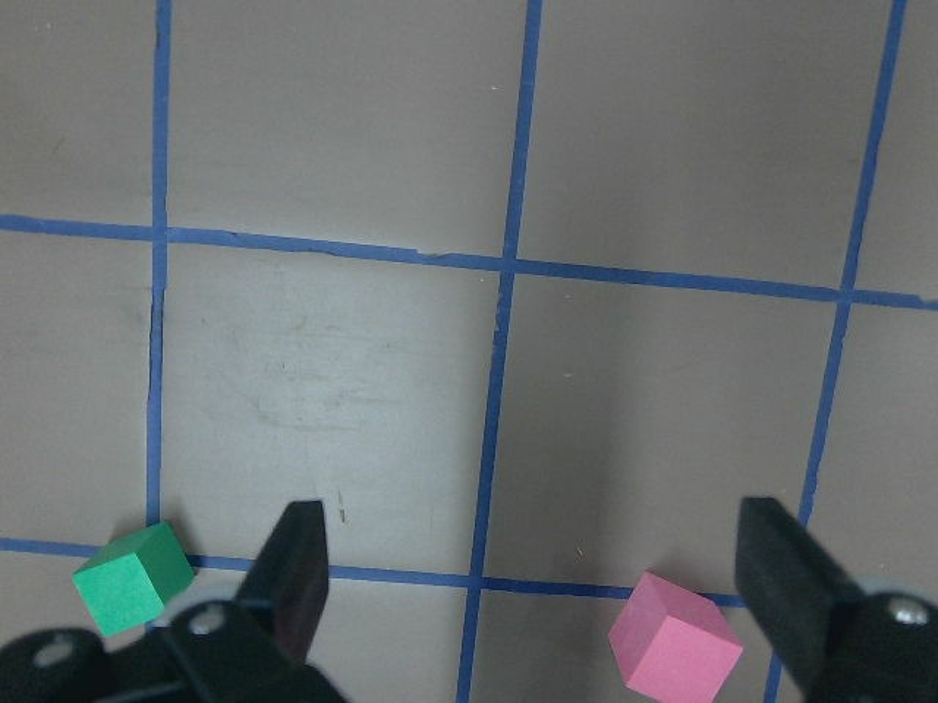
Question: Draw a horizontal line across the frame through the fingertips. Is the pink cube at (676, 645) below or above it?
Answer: below

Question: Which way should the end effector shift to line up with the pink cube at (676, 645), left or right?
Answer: right

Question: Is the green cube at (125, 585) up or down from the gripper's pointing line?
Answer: down

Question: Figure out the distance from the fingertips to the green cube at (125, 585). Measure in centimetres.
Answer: 40

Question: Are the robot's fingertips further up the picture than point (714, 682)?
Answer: yes

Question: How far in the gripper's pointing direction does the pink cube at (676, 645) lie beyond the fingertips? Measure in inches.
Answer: 10

